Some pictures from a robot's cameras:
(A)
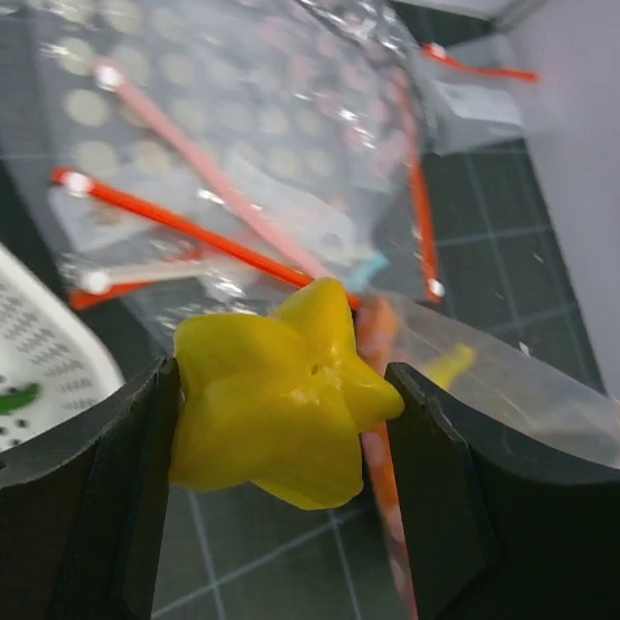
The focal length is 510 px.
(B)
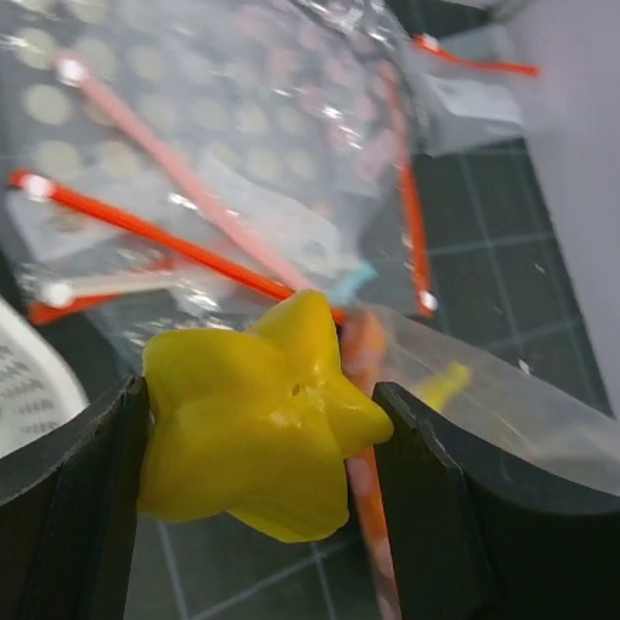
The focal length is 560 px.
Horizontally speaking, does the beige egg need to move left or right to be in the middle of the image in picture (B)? right
